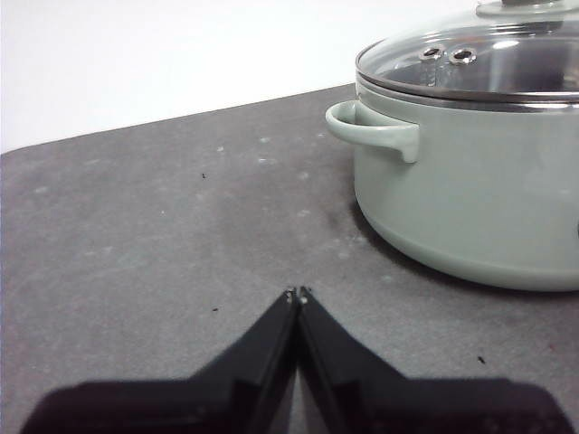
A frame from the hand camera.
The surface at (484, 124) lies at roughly 0.220 m from the camera.
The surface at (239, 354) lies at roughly 0.088 m from the camera.
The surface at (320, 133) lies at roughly 0.602 m from the camera.
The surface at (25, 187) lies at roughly 0.562 m from the camera.
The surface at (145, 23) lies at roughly 0.677 m from the camera.
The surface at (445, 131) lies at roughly 0.235 m from the camera.
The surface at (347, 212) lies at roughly 0.407 m from the camera.
